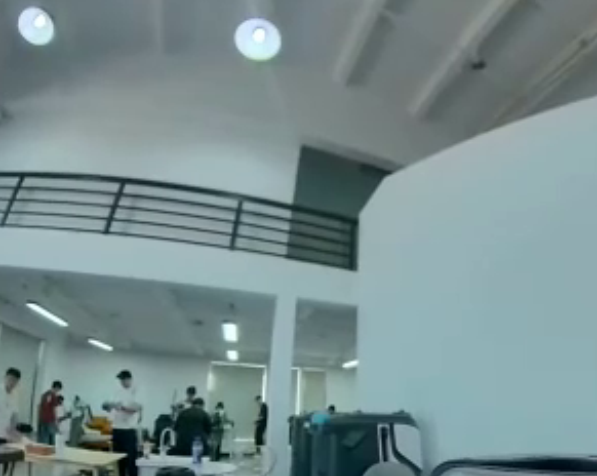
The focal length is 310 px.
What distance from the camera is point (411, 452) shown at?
154.1 cm

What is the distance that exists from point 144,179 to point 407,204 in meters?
3.23

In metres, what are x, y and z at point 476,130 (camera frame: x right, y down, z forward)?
(3.382, -2.349, 5.688)

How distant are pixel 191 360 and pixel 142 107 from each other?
17.019ft

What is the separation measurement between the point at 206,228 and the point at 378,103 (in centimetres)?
378.3

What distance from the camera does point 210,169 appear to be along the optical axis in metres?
4.42

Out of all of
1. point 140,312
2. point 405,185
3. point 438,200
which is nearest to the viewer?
point 438,200

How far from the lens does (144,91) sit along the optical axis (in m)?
4.80

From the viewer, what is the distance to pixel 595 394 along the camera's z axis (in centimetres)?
75.7

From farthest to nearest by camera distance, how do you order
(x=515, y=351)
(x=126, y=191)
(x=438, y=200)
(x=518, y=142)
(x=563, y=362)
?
(x=126, y=191), (x=438, y=200), (x=518, y=142), (x=515, y=351), (x=563, y=362)

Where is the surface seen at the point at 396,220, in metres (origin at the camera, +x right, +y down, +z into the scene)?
(0.997, -0.209, 3.156)

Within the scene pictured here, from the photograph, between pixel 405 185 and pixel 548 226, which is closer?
pixel 548 226

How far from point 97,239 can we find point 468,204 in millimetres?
3798

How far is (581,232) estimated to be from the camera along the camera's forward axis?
43.01 inches

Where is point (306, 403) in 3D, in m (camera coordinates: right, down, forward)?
(0.064, 3.573, 6.166)

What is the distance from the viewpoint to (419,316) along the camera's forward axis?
2250 millimetres

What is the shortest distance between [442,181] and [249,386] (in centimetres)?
647.9

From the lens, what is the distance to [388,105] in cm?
566.6

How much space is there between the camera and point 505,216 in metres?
1.64

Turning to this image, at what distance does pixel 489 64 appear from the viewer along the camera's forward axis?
4.54 metres

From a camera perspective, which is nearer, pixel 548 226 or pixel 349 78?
pixel 548 226

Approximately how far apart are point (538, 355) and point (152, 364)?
751.5 centimetres

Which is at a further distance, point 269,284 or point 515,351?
point 269,284
